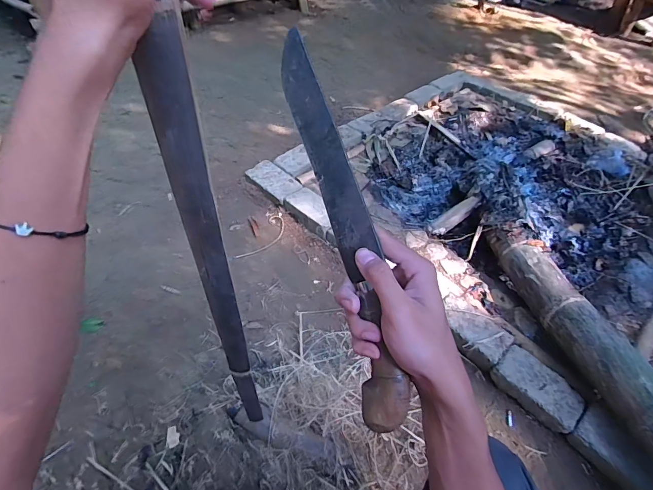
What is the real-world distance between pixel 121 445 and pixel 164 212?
0.743 meters

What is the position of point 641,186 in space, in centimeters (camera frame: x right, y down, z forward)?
(127.0, -23.7, 140.6)

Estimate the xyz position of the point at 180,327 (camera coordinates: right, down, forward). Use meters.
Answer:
(-0.397, 0.226, 1.045)

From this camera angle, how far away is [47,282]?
21.0 centimetres

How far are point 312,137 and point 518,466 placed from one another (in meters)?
0.488

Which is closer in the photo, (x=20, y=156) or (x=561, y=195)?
(x=20, y=156)

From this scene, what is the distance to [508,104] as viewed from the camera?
73.65 inches

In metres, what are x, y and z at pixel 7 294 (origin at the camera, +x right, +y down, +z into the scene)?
(-0.157, 0.024, 0.195)

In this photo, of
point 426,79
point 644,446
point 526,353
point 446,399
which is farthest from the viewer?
point 426,79

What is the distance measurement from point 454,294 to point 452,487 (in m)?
0.803

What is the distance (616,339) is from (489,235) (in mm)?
468

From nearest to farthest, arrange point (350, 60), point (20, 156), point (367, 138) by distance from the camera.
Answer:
point (20, 156) < point (367, 138) < point (350, 60)

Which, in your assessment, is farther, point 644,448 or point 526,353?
point 526,353

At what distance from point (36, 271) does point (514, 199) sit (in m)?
1.308

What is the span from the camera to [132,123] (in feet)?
5.610

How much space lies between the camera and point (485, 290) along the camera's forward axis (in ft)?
3.578

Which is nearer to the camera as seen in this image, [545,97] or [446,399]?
[446,399]

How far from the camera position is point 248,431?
853 mm

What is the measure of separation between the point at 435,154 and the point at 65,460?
1573 mm

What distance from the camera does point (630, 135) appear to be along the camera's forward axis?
71.68 inches

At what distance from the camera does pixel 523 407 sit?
899mm

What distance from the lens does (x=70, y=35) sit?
0.570ft

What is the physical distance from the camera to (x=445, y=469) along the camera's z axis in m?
0.313
